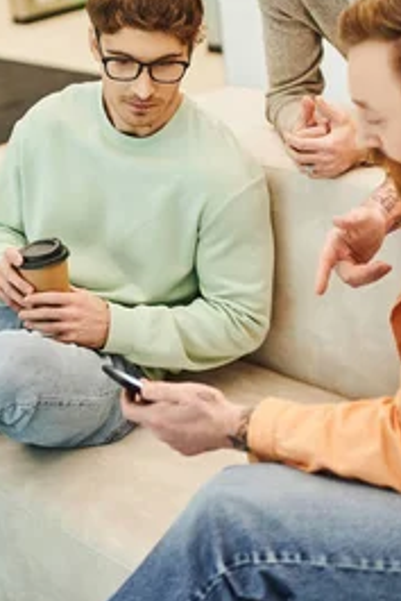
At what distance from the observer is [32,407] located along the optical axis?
6.81 ft

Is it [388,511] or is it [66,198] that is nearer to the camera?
[388,511]

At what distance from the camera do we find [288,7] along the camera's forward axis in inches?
97.3

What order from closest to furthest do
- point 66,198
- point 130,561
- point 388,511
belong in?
1. point 388,511
2. point 130,561
3. point 66,198

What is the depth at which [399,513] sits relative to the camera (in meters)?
1.58

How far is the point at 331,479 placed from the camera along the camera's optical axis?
5.38ft

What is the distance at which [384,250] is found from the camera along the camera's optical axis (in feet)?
7.24

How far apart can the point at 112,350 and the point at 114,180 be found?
1.03 ft

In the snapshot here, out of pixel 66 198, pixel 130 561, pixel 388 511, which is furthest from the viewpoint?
pixel 66 198

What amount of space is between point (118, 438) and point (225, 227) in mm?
417

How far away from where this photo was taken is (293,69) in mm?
2534

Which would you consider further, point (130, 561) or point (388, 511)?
point (130, 561)

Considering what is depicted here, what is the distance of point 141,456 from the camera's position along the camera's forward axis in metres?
2.18

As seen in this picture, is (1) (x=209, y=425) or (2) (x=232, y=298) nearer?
(1) (x=209, y=425)

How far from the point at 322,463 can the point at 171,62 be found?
838mm

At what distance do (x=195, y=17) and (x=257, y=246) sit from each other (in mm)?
425

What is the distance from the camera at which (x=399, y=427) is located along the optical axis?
1565 millimetres

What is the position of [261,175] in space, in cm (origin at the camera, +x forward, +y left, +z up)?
(229, -11, 23)

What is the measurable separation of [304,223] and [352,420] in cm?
81

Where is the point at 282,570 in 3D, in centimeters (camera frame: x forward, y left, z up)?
(160, -10, -33)

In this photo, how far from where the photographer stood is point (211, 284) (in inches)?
88.6

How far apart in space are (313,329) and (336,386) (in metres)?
0.12

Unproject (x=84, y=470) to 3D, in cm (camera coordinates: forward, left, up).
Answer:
(214, 19, -28)
